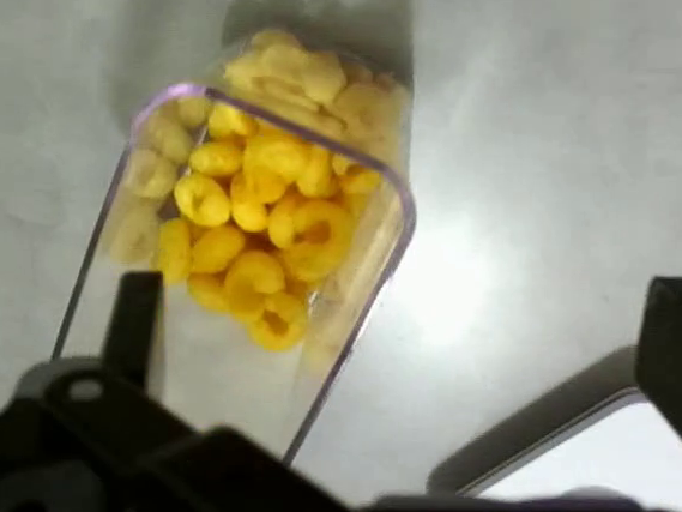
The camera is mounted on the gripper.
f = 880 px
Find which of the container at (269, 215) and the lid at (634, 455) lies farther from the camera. the lid
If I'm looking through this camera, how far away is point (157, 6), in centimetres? 42.9 cm
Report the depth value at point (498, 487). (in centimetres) 52.3 cm
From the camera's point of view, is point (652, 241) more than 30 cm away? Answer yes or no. yes
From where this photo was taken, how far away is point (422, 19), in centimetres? 41.7 cm
